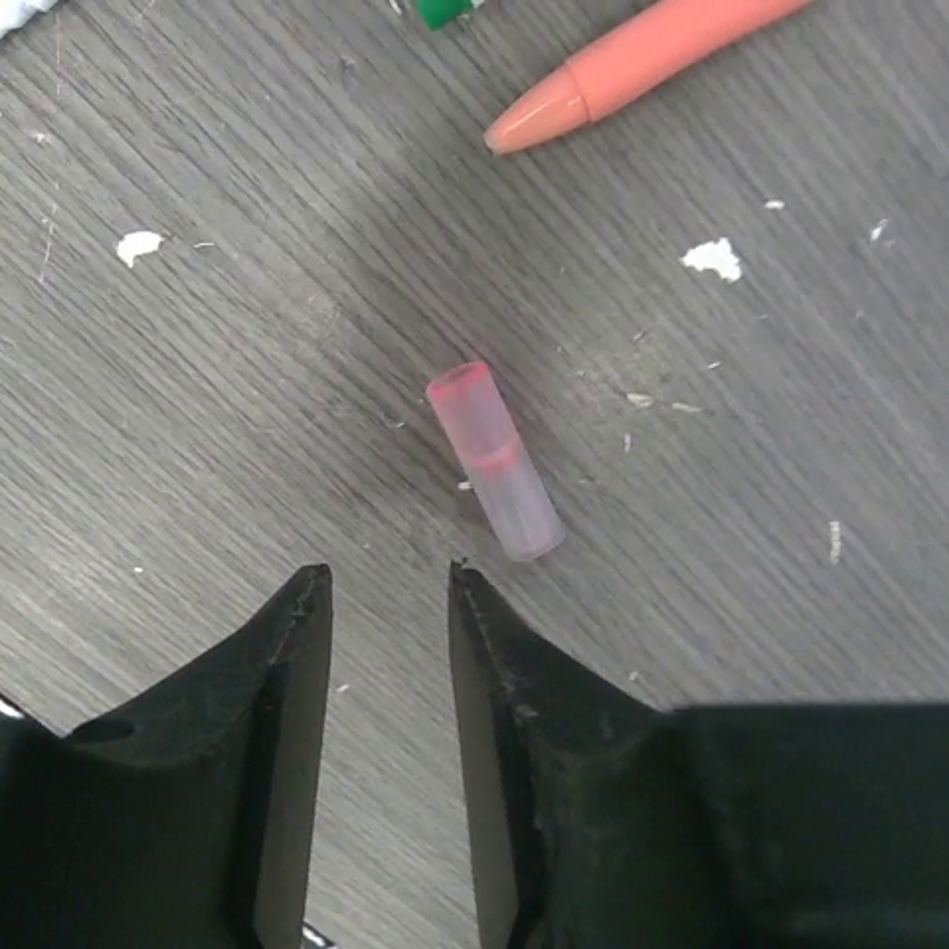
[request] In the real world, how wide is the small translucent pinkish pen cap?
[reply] Roughly 0.012 m.
